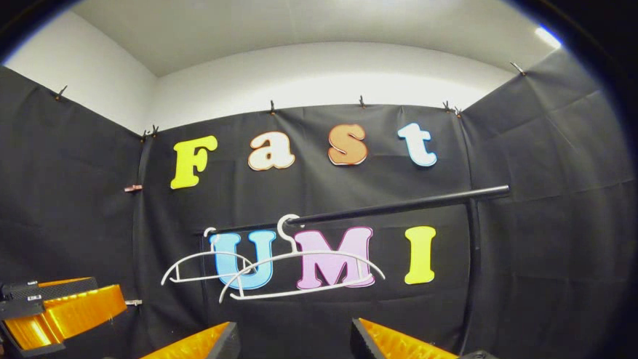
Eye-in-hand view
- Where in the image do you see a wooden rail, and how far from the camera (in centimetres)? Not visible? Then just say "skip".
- skip
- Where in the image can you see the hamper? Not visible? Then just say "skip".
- skip
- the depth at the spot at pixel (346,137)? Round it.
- I'd estimate 117 cm.
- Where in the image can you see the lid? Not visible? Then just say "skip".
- skip
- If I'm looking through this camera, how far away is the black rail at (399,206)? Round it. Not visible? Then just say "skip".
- 34 cm from the camera.
